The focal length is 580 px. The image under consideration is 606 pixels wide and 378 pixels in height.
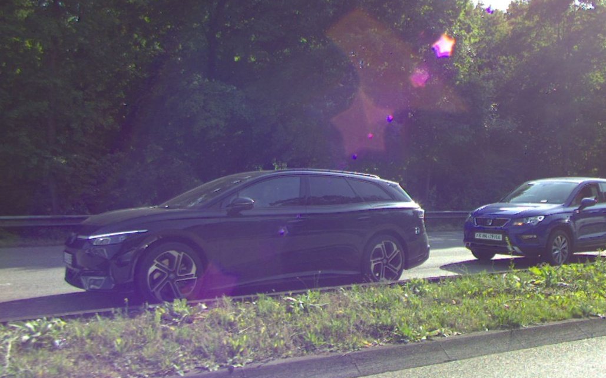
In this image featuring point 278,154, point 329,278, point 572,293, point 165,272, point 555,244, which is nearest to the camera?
point 165,272

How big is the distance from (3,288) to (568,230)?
906 centimetres

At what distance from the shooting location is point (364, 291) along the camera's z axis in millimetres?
6358

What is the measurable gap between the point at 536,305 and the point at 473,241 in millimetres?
4024

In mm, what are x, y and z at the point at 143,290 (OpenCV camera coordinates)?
(-1675, 1030, 6144)

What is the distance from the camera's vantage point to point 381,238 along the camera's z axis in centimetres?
775

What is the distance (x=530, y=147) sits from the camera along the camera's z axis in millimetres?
35204

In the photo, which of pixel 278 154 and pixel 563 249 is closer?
pixel 563 249

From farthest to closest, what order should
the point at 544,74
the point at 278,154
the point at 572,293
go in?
the point at 544,74, the point at 278,154, the point at 572,293

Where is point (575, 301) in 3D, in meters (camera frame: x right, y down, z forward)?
(3.25, 1.29, 6.84)

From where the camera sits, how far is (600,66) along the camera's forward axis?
111 ft

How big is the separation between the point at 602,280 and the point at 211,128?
15.5 m

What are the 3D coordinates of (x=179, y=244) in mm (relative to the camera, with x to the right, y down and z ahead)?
(-1327, 581, 6282)

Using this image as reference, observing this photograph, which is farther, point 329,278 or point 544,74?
point 544,74

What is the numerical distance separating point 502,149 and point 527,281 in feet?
111

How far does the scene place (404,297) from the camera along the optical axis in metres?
6.38

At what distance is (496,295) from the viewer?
676 centimetres

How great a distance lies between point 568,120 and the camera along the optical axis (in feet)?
98.6

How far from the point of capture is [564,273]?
8.37 metres

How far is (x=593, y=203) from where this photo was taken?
10754 mm

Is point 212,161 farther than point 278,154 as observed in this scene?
Yes

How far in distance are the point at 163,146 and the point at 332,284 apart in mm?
18391

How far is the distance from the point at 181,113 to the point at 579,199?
14851 mm
